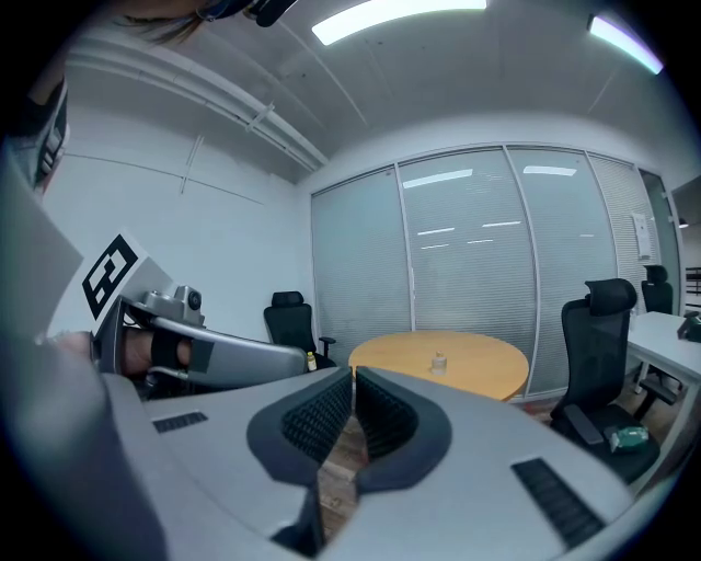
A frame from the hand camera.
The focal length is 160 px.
Q1. Please determine how far apart the spot at 325,363 and the spot at 455,369 are. (Unit: meters) Format: JSON
A1. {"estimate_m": 1.16}

Q2. Please determine how far apart the spot at 260,333 and the spot at 363,204 are. (Unit: meters) Format: JSON
A2. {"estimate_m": 1.67}

Q3. Please determine how far apart the spot at 365,162 and the spot at 424,168 are. (Unit: meters) Format: JSON
A3. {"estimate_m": 0.63}

Q4. In this picture, how far from the camera is the spot at 363,204 (meters)? Format: JSON
A4. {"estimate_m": 1.58}

Q5. Estimate the distance from the camera to the spot at 365,162. (Unit: meters) Format: JSON
A5. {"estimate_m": 1.54}

Q6. Is the spot at 455,369 more distant from the camera than 0.4 m? Format: JSON
A6. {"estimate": true}

Q7. Can you tell how far the spot at 424,168 is from the camera (meters)? Format: JSON
A7. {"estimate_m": 1.30}

Q8. What distance separates the spot at 325,363 from the camera (meters)? Format: JSON
A8. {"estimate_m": 1.47}

